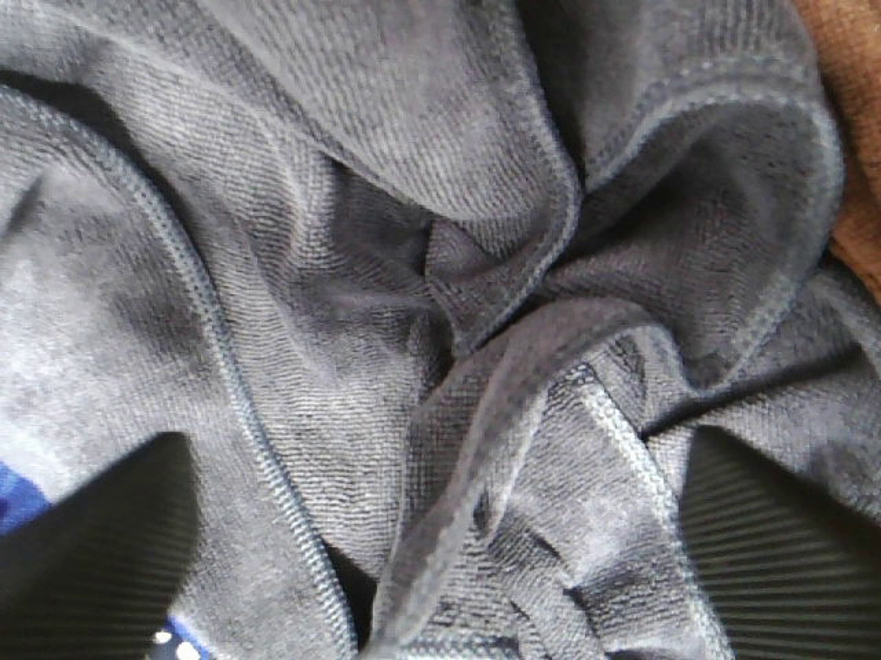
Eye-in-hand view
Prompt: Point to any towel. Answer unknown if you can't see it.
Response: 346,275

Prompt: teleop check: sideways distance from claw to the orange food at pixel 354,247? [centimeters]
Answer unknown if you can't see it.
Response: unknown

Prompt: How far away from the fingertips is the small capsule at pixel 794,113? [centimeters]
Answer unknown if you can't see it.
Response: unknown

